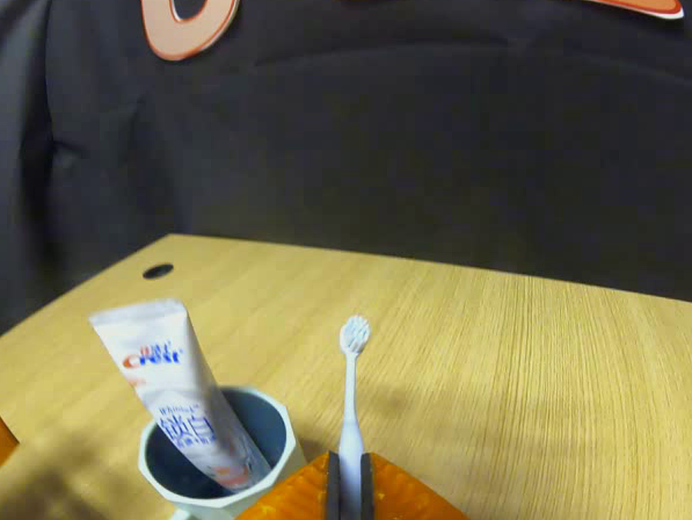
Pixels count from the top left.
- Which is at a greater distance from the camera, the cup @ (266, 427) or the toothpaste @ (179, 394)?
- the cup
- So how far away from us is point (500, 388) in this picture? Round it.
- 26 cm
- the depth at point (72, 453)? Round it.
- 21 cm
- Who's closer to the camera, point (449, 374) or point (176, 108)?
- point (449, 374)
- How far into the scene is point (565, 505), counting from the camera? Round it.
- 15 cm
